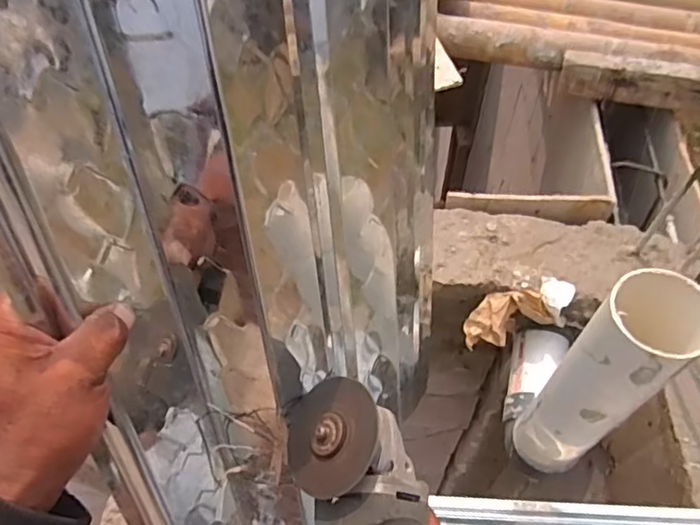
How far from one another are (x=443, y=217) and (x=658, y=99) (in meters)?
0.384

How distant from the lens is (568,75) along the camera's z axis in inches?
35.04

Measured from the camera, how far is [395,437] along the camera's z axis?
0.402 m

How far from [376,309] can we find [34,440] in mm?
262

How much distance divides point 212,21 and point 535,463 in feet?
1.847

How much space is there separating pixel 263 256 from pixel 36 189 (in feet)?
0.418

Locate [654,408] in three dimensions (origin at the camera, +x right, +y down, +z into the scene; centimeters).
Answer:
(36.8, 17.7, 66.8)

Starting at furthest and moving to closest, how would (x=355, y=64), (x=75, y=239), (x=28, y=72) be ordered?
1. (x=355, y=64)
2. (x=75, y=239)
3. (x=28, y=72)

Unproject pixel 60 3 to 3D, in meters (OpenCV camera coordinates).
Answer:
(-0.130, -0.116, 0.267)

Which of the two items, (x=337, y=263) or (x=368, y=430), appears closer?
(x=368, y=430)

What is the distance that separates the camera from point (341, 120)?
370 mm

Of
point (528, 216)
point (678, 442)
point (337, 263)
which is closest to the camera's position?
point (337, 263)

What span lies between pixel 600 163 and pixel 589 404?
503mm

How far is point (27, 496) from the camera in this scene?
274 millimetres

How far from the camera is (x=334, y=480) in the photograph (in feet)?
1.215

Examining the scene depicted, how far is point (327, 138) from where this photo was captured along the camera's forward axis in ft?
1.204

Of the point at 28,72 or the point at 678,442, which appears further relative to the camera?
the point at 678,442

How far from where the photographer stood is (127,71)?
29.5 cm

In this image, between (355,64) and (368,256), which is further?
(368,256)

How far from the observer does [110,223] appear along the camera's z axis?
316 millimetres

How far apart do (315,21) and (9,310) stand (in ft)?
0.737

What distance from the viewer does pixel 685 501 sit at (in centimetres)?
58.8

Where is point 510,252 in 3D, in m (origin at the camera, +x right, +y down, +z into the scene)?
(0.219, -0.012, 0.774)
